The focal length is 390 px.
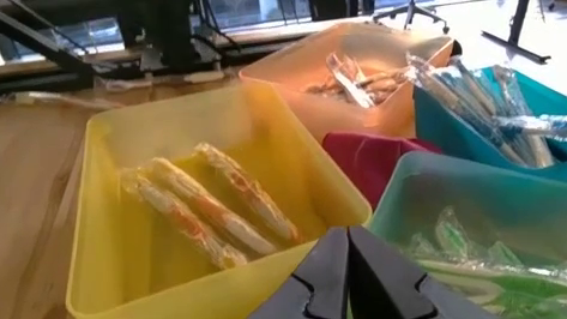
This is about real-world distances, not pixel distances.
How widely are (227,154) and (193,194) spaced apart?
3.27 inches

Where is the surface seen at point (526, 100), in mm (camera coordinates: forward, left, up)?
(394, -259, 63)

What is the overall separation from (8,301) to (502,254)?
0.369 m

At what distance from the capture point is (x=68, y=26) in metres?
0.939

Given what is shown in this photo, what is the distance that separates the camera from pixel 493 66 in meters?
0.405

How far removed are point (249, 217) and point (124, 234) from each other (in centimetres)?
11.0

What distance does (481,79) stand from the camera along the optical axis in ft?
1.282

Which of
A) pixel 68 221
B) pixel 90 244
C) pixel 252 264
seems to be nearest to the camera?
pixel 252 264

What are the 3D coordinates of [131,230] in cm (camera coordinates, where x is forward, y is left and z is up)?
(35.4, 13.4, -6.4)

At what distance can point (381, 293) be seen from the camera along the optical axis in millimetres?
69

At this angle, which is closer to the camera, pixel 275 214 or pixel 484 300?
pixel 484 300

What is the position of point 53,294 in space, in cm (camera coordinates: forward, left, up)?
(30.4, 17.4, -10.3)

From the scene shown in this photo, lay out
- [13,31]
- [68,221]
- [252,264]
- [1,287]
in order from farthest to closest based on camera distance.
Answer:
1. [13,31]
2. [68,221]
3. [1,287]
4. [252,264]

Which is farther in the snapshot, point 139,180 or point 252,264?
point 139,180

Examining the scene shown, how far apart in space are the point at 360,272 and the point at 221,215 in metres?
0.271

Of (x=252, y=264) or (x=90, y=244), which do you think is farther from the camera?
(x=90, y=244)

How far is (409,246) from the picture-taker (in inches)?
11.52

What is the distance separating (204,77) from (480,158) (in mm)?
433

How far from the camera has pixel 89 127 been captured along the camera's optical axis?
37.4 centimetres

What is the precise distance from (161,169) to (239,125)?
0.323 ft

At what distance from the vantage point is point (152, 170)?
41.3cm

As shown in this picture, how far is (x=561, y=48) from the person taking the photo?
278.4 centimetres

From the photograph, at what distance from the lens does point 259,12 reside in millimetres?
3453
